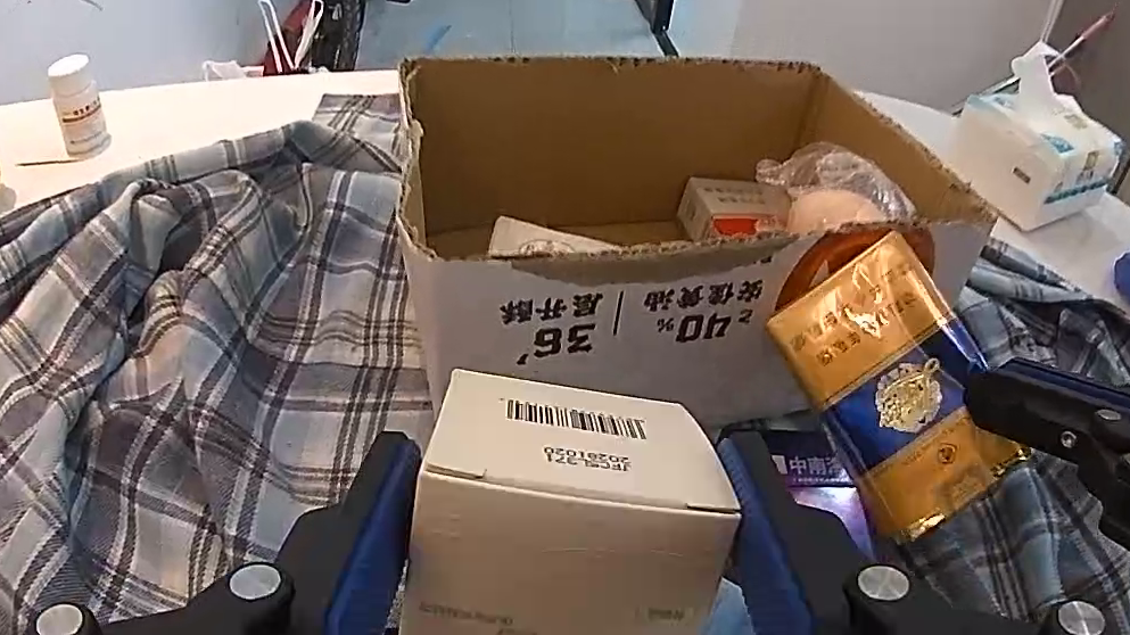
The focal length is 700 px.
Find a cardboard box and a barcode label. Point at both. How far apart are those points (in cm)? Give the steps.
Cardboard box: pixel (571, 521), depth ≈ 9.9 cm
Barcode label: pixel (541, 413), depth ≈ 12.2 cm
Offset in the image plane ≈ 1.3 cm
Depth offset = 12.2 - 9.9 = 2.3 cm
Distance = √(offset in the image plane² + depth offset²) = √(1.3² + 2.3²) = 2.6 cm
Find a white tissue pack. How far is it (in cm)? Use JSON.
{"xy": [1033, 157], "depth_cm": 39.6}
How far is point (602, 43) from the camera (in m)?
2.38
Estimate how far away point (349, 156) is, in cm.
35.4
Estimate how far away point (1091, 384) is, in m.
0.16
